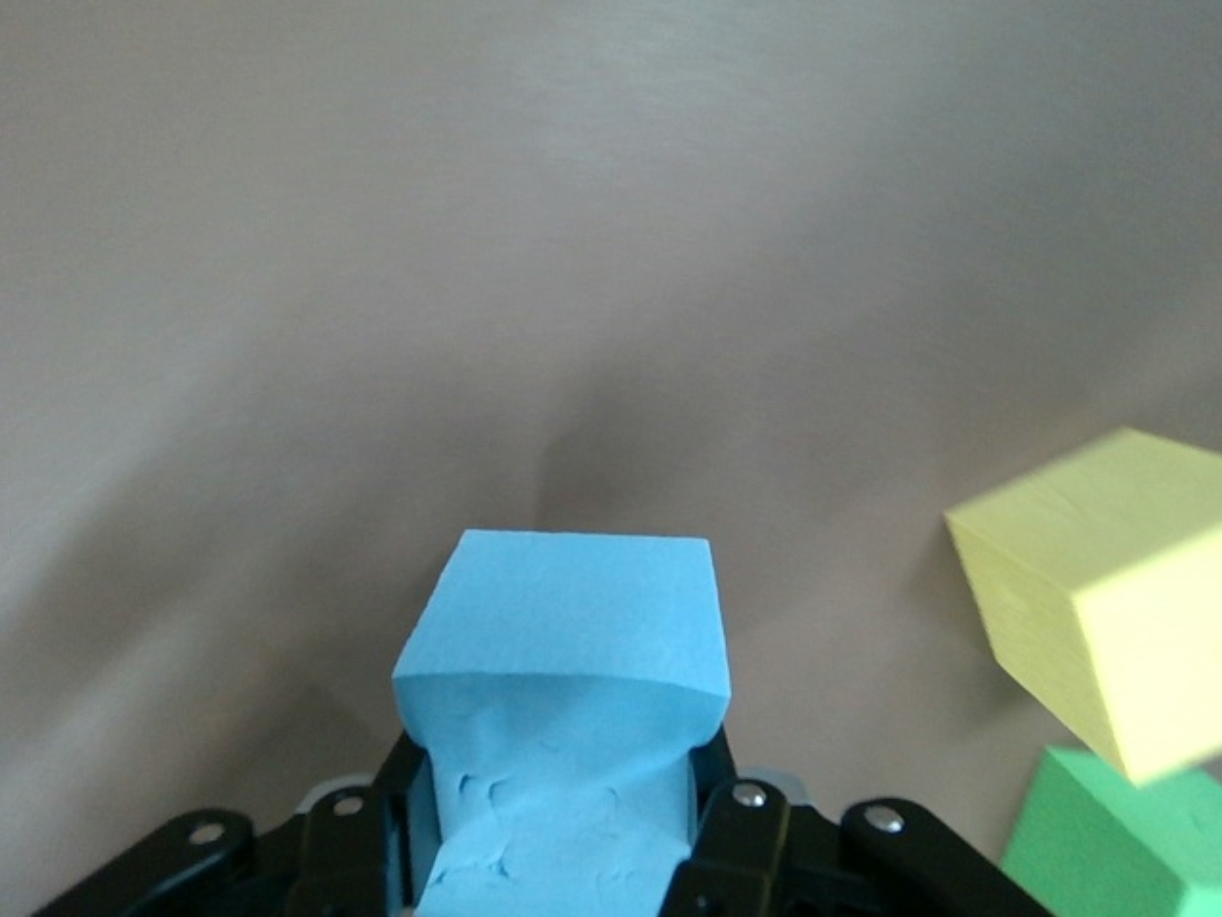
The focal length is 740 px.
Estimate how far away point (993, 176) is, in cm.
20.2
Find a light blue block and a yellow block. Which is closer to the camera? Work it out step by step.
Light blue block: at (562, 673), depth ≈ 12.4 cm
Yellow block: at (1093, 554), depth ≈ 18.4 cm
Comparison: 12.4 < 18.4
Closer: light blue block
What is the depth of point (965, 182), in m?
0.202
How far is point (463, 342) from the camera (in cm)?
20.3
